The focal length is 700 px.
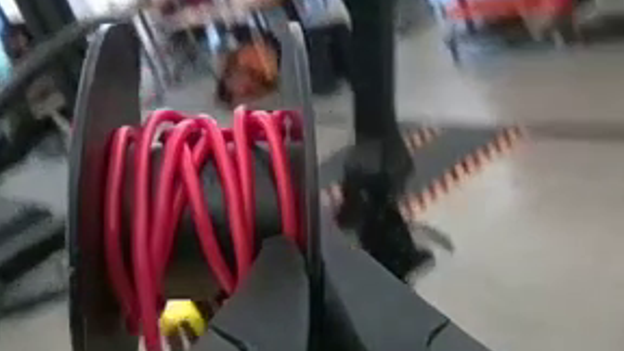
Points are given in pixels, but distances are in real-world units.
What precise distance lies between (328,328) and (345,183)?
752 millimetres

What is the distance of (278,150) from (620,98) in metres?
3.14

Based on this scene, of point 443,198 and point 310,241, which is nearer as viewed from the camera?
point 310,241

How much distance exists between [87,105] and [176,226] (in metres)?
0.03

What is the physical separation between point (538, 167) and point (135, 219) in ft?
8.92

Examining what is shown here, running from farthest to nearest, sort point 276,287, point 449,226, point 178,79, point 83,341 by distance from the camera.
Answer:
point 178,79 > point 449,226 > point 83,341 > point 276,287

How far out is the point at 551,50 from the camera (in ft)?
12.80

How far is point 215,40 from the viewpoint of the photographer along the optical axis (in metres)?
5.35

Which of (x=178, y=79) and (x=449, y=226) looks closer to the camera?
(x=449, y=226)

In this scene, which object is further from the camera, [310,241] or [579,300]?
[579,300]

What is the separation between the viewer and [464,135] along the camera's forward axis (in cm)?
327.6

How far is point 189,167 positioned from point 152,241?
14mm

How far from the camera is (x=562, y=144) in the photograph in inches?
109.53

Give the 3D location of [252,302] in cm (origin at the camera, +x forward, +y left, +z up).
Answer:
(7.9, 0.7, -1.4)

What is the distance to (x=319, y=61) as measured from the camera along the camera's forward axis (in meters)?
4.68

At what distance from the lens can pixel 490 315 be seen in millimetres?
1993

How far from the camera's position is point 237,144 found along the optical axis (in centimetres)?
11.6

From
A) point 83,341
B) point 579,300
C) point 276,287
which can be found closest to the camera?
point 276,287

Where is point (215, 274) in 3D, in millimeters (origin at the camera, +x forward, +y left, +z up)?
(114, 16, -16)

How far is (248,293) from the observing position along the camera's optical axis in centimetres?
8.1

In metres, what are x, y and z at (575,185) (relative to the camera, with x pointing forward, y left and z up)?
(2.465, -0.883, -0.030)

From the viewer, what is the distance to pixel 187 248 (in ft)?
0.38

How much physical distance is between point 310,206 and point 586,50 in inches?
153.23
